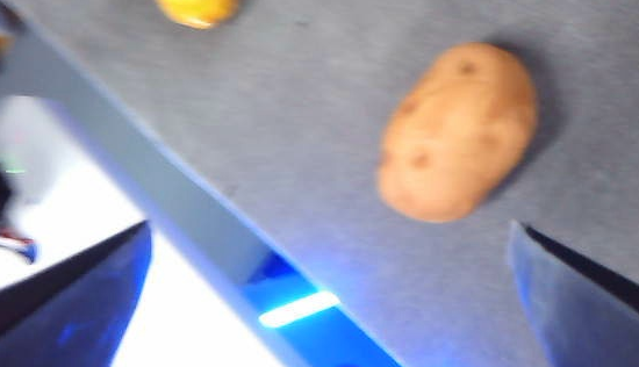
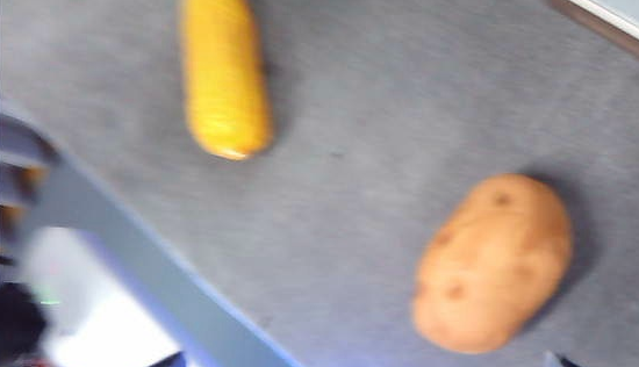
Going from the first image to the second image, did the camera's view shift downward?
no
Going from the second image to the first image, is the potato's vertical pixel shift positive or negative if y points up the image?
positive
